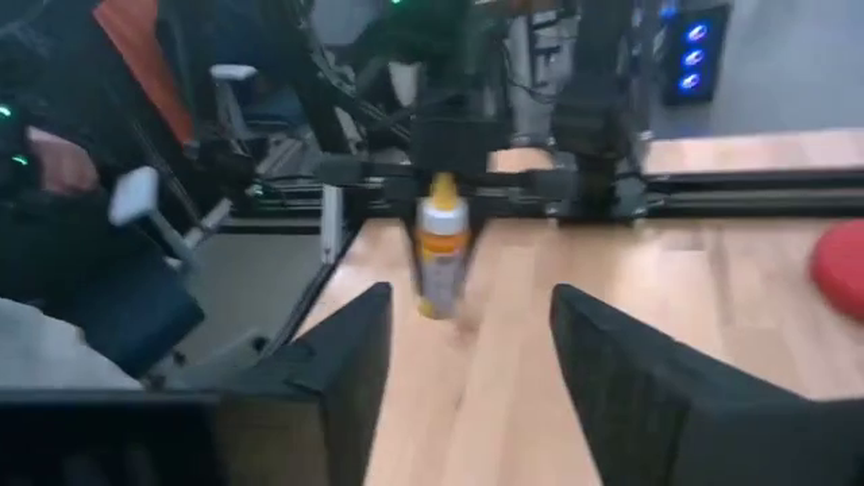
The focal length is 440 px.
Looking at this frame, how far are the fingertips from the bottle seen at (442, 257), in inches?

~7.9 in

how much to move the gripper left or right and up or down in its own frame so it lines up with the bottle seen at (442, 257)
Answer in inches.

0.1 in left / 2.5 in down

